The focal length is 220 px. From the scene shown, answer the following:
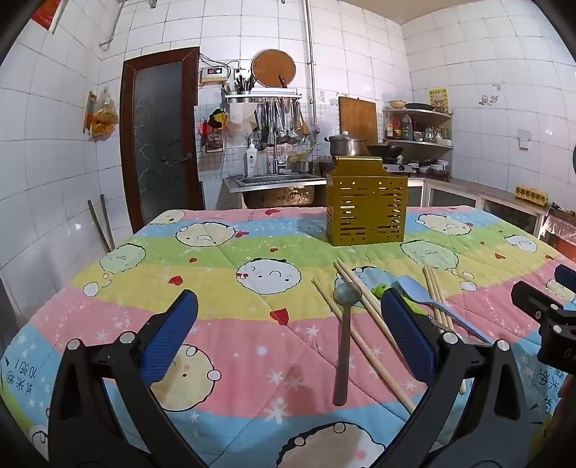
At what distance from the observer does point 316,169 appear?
5.528 ft

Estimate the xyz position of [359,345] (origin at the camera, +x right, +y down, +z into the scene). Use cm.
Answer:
(6.8, 11.1, 18.3)

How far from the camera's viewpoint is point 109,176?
1287mm

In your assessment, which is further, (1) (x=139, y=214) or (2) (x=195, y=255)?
(1) (x=139, y=214)

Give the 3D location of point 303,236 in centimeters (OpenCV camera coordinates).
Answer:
(3.0, 1.4, 44.0)

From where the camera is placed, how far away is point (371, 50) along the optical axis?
5.358ft

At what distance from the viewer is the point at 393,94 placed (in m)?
1.87

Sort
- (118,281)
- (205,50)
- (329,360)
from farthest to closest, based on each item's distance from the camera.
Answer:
(205,50) > (118,281) > (329,360)

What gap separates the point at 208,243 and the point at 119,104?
1670 mm

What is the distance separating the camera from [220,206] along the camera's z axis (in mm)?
1672

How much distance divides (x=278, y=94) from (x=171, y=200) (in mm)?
1156

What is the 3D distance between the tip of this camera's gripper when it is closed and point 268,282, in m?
0.18

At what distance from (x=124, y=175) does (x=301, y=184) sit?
1.36 meters

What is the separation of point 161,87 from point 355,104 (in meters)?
1.68

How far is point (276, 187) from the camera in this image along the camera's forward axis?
1.17m

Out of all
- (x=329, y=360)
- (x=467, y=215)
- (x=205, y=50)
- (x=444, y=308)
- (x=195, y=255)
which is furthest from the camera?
(x=205, y=50)

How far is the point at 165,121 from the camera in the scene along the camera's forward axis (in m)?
1.35

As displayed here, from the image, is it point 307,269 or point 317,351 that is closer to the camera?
point 317,351

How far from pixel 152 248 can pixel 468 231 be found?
0.70 meters

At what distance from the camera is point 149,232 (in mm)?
467

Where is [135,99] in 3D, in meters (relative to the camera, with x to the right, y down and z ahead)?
(-1.174, -0.999, 1.193)

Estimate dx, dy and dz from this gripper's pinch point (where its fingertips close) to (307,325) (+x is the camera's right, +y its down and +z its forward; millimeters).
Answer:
(21, 67, 89)

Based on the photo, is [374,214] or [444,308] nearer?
[444,308]

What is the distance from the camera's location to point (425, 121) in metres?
1.76

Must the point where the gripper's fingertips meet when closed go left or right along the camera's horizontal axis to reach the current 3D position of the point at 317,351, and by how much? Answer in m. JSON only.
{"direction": "right", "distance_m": 0.028}

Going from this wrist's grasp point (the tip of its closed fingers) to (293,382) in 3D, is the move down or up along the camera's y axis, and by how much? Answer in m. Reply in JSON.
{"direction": "down", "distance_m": 0.091}

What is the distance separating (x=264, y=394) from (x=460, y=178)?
2380 mm
